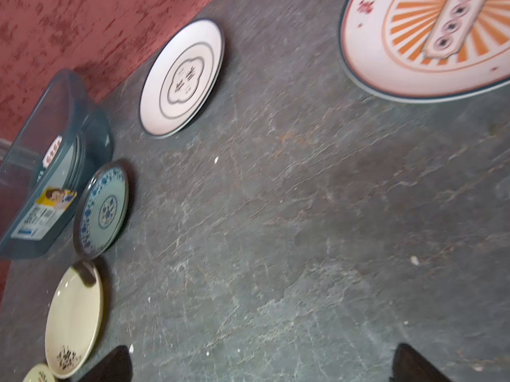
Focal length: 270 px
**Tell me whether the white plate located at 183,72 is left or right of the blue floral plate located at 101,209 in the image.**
right

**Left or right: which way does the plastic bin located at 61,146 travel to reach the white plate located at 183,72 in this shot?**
right

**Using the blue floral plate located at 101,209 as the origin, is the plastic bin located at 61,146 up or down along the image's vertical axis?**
up

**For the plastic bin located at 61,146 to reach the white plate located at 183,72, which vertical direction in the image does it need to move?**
up

